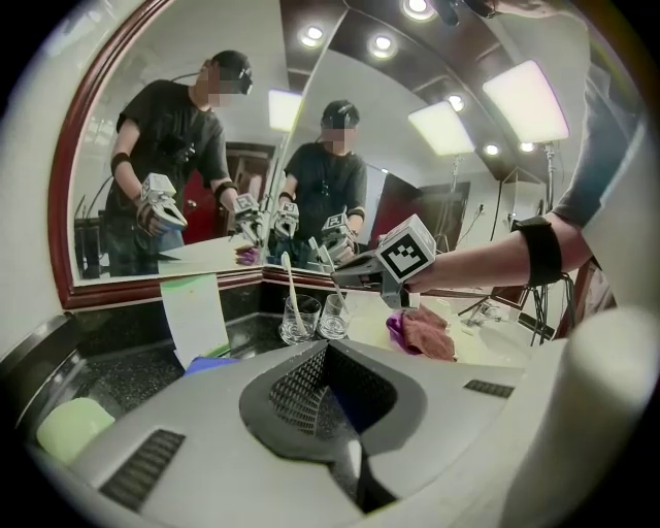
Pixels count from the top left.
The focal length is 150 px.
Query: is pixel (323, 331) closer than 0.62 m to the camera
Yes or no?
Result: Yes.
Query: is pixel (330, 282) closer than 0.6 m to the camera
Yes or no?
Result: Yes.
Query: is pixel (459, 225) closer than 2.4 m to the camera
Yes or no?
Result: Yes.
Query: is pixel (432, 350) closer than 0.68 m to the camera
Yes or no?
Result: Yes.
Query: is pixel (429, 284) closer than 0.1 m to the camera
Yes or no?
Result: No.
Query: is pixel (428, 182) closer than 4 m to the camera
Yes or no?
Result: Yes.
